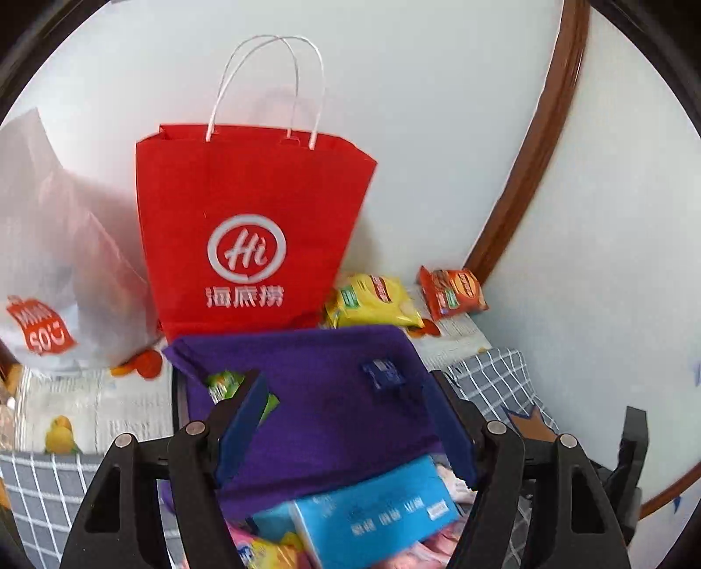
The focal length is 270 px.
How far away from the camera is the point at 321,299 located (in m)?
0.354

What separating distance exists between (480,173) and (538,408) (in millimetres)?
512

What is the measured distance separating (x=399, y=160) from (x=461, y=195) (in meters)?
0.191

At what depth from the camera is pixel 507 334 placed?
611mm

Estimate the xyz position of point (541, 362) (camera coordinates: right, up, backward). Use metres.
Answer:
(0.477, -0.142, -0.516)

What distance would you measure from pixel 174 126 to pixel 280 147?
15.6 cm

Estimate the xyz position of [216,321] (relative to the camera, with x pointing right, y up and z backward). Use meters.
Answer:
(-0.164, -0.023, -0.315)

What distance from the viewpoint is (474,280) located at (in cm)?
60.2

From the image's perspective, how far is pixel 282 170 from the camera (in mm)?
216

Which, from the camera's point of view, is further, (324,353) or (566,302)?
(566,302)

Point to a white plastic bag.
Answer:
(52, 261)

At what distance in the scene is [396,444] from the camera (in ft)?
1.006

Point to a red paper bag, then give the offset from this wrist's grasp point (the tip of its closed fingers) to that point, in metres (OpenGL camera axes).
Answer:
[245,232], offset (-0.099, 0.107, -0.118)

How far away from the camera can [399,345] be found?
41.1 cm

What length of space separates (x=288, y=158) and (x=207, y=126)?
0.428ft

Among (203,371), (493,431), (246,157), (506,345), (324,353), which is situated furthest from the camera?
(506,345)

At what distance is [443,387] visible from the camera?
0.095 m

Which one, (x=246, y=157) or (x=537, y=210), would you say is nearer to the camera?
(x=246, y=157)

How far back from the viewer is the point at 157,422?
23.5 centimetres
